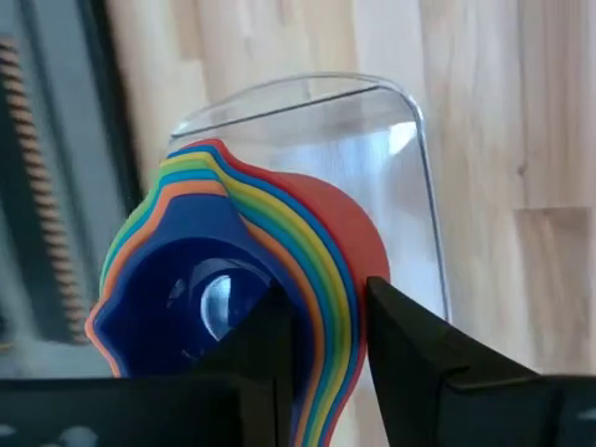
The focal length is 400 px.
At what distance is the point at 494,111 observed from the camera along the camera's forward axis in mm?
246

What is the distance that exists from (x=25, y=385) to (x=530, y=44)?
27.7 centimetres

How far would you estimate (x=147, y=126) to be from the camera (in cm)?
37.6

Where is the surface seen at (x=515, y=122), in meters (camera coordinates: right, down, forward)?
(0.131, -0.061, 0.243)

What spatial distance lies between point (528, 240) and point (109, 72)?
1.220 ft

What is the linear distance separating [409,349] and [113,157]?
378 mm

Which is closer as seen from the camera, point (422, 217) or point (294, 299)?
point (294, 299)

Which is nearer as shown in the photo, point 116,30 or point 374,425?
point 374,425

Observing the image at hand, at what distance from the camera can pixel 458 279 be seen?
0.913 feet

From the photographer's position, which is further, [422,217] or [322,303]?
[422,217]

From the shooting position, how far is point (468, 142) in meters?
0.256

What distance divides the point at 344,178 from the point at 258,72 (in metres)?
0.106

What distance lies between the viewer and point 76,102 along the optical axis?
1.269 feet

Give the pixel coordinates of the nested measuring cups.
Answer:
[232, 279]

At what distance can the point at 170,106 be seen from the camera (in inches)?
14.10

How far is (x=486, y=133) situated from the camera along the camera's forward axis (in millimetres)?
251

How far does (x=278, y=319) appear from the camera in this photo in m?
0.079

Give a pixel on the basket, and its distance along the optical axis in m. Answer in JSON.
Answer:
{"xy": [412, 186], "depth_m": 0.278}

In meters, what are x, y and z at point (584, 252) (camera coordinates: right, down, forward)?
(0.172, 0.018, 0.242)
